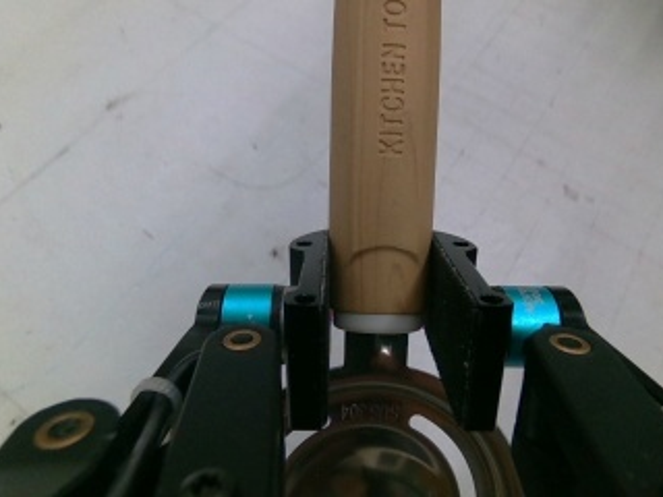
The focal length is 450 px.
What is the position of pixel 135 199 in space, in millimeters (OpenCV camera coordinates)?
(-89, -22, 204)

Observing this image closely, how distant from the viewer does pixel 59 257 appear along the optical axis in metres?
0.190

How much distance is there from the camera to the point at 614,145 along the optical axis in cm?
23.2

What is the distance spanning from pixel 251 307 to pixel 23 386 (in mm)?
138

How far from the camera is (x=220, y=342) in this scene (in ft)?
0.227

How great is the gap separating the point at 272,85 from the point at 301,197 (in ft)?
0.233

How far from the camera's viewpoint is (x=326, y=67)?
245 millimetres

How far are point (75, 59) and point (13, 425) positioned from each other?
0.183 meters

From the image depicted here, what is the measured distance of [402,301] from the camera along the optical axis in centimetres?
10.1

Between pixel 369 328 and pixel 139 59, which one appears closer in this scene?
pixel 369 328

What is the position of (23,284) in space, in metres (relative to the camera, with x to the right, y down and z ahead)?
(-0.126, 0.015, 0.184)

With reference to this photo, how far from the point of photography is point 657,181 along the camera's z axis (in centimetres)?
22.4

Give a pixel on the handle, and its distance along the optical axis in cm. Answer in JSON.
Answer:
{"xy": [380, 154], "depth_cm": 9.4}

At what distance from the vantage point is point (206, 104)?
0.230 meters

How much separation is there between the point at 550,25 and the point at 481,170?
0.124 metres

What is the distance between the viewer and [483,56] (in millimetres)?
255

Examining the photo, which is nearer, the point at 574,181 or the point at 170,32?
the point at 574,181

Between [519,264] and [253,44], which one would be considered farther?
[253,44]
